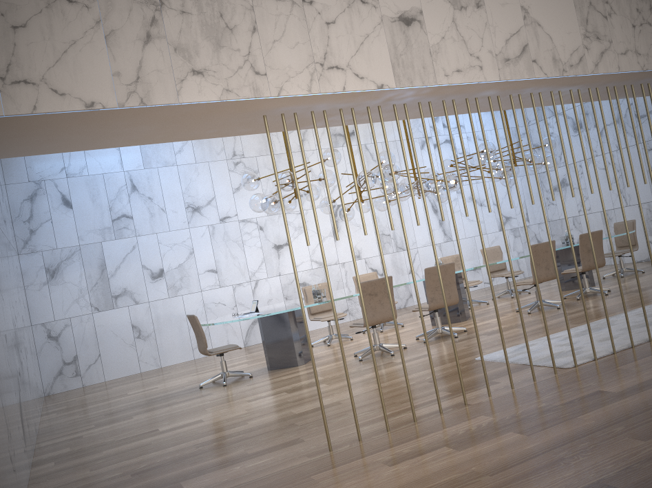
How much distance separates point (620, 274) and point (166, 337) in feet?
28.6

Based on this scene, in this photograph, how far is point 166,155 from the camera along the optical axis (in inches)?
466

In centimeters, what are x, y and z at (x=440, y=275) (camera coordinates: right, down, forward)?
(91, 25, 485)

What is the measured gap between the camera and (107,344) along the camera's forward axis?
11.0 metres

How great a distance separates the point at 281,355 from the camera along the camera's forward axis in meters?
8.44

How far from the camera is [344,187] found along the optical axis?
43.6ft

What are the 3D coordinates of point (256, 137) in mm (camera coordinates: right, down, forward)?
(-1433, -2207, 12603)

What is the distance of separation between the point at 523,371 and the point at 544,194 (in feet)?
35.8

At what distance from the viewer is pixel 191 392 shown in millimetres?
8003

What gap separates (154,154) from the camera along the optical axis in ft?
38.5

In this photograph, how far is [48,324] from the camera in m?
10.7

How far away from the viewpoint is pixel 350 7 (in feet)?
14.7

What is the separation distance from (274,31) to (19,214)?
27.1 feet

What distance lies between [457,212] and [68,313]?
869 centimetres

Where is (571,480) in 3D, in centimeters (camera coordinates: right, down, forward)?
(124, 119, 307)

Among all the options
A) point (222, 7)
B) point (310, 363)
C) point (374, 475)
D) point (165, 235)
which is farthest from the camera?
point (165, 235)

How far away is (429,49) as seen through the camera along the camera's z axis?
15.5 ft

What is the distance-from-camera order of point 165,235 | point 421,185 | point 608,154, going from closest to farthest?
point 421,185 → point 165,235 → point 608,154

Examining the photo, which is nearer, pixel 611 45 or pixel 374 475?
pixel 374 475

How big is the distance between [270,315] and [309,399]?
1735mm

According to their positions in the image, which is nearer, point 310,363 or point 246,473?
point 246,473

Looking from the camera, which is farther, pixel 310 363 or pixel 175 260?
pixel 175 260

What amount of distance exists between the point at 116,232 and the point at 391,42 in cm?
812
